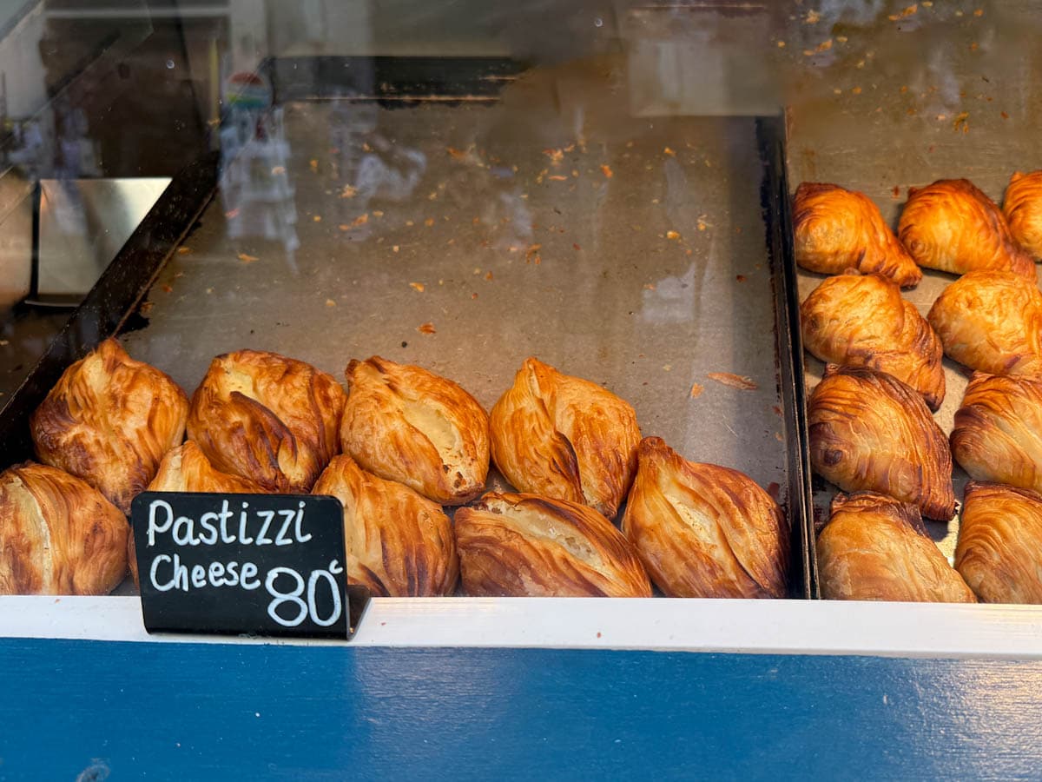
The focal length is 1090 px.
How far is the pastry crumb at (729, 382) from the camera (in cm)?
69.1
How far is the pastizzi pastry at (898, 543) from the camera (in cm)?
55.7
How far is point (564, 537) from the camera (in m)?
0.548
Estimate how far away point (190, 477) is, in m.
0.585
